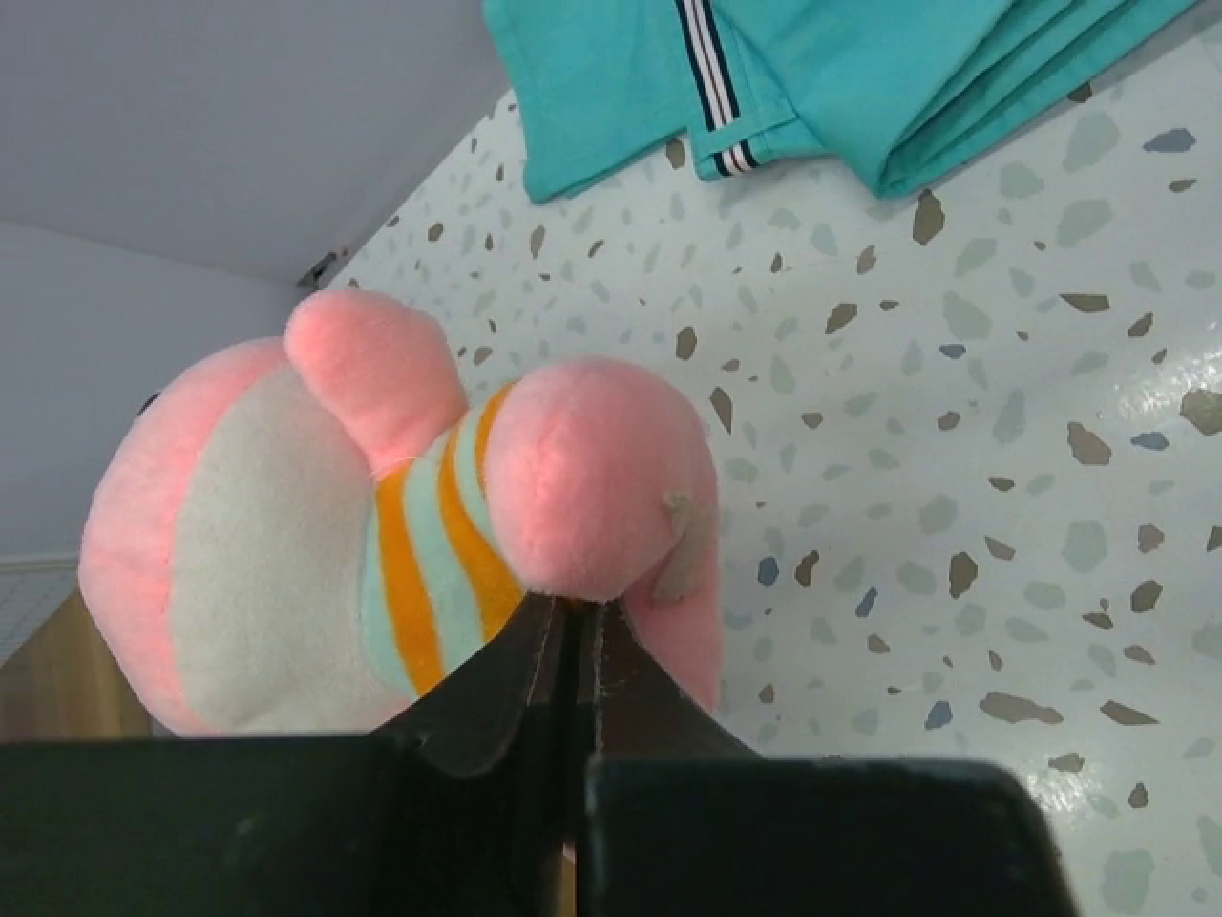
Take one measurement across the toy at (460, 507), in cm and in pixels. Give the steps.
Actual size ~ 13.3 cm
Edge pixels: (88, 518), (716, 501)
Size in pixels = sqrt((716 - 88)**2 + (518 - 501)**2) = 628 px
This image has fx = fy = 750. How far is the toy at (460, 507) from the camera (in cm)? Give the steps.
Distance = focal length * actual size / size in pixels = 750 * 13.3 / 628 = 15.9 cm
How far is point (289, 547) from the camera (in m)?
0.15
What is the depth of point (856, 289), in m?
0.36
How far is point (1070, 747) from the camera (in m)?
0.30
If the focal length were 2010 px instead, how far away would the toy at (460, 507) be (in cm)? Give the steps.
Distance = focal length * actual size / size in pixels = 2010 * 13.3 / 628 = 42.6 cm
